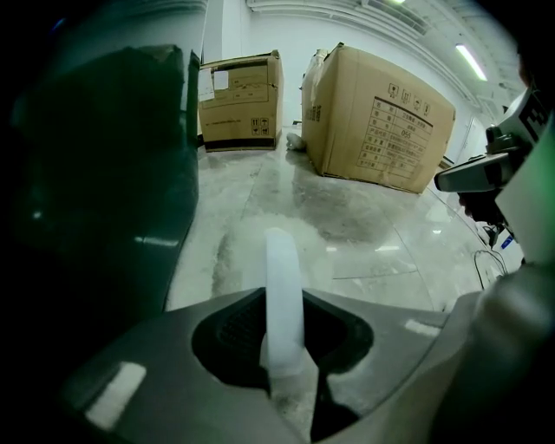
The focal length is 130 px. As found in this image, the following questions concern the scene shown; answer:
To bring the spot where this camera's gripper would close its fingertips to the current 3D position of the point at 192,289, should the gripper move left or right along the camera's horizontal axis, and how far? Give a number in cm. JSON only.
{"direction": "left", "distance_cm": 14.1}

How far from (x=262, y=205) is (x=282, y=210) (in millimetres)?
51

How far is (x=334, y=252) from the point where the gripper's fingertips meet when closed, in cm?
14.6

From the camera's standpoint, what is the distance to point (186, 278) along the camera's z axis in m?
0.176

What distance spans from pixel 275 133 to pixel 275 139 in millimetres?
30

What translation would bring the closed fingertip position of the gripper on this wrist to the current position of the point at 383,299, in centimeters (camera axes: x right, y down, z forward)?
(15.6, 6.6, 4.9)

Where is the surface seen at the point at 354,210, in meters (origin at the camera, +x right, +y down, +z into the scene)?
(0.196, -0.037, 0.318)

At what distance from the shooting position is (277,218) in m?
0.283

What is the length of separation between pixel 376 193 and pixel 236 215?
0.456 meters

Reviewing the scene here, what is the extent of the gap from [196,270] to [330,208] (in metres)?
0.317

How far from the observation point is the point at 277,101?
1.694 ft

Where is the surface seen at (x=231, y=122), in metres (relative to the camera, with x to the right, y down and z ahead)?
(-0.260, -0.555, 0.588)

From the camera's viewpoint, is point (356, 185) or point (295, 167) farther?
point (295, 167)

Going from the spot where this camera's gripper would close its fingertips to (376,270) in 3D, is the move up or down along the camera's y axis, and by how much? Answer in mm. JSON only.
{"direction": "down", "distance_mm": 29}

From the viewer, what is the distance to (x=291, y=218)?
283 mm

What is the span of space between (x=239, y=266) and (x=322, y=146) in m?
0.441

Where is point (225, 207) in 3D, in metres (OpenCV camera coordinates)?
(-0.132, -0.041, 0.308)

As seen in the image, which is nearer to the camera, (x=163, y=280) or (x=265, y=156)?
(x=163, y=280)

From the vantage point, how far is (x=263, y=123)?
59.3cm

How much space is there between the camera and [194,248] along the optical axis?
0.718 feet

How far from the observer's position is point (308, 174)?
45.9 cm

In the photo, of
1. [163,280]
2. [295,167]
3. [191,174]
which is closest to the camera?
[163,280]

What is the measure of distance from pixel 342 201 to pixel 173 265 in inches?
16.04

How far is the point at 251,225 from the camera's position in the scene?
0.255 meters

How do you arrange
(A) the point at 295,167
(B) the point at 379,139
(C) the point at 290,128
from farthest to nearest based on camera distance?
(C) the point at 290,128, (A) the point at 295,167, (B) the point at 379,139

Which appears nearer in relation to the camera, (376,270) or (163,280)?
(163,280)

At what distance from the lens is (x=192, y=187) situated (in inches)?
9.62
